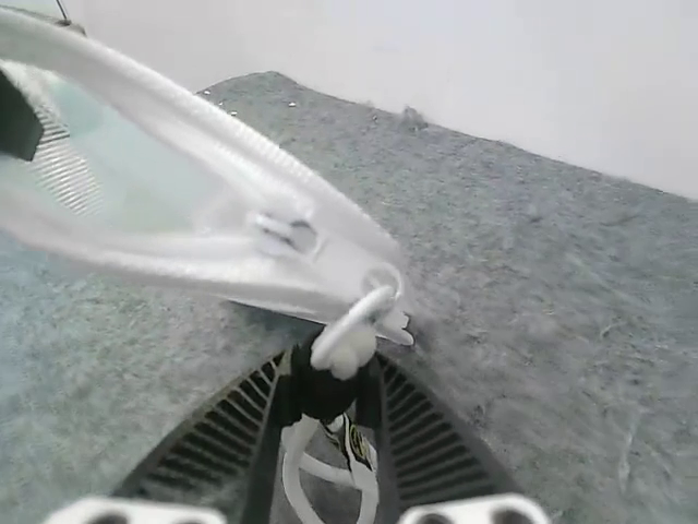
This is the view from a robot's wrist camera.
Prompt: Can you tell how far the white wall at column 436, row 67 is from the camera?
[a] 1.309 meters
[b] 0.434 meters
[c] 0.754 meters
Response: [b]

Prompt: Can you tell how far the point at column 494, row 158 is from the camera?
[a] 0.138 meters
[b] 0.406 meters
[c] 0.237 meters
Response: [b]

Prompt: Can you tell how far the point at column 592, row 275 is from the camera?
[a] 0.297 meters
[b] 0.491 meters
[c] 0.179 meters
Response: [a]

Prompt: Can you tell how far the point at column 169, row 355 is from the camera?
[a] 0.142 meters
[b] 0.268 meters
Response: [b]

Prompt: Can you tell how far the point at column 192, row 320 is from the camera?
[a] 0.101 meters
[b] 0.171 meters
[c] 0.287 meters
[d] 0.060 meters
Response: [c]

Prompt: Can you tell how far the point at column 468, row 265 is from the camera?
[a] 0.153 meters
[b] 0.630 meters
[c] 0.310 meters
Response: [c]

